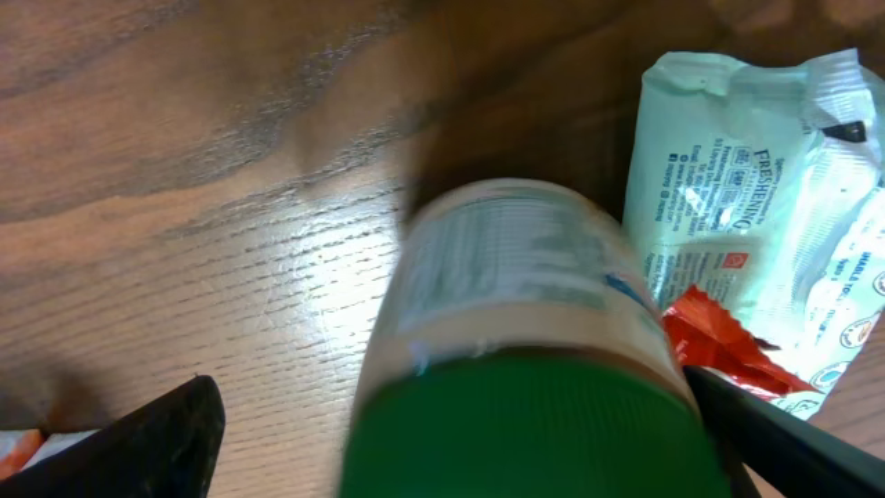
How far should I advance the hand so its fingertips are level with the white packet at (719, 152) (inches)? Roughly 1.2 inches.
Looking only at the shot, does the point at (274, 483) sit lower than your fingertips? Yes.
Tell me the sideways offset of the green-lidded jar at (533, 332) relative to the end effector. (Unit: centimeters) From here, 1.5 centimeters to the right.
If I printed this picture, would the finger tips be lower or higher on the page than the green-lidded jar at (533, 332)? In the picture, the finger tips appear lower than the green-lidded jar at (533, 332).
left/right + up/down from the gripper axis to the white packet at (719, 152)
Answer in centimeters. Shift 6.4 centimeters to the right and 4.8 centimeters up.
